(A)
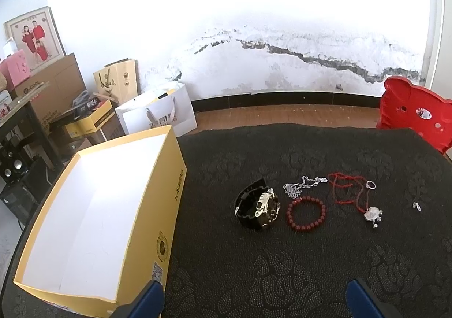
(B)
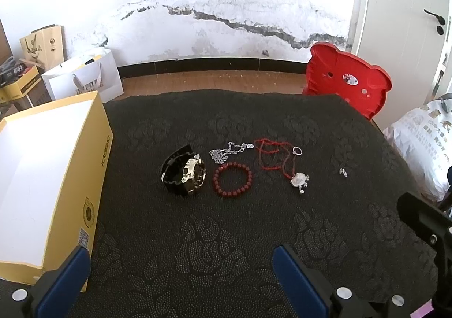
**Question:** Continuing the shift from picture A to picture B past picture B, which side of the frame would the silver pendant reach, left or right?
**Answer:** left

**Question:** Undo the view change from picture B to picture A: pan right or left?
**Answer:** right

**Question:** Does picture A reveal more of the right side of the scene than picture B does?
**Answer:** no

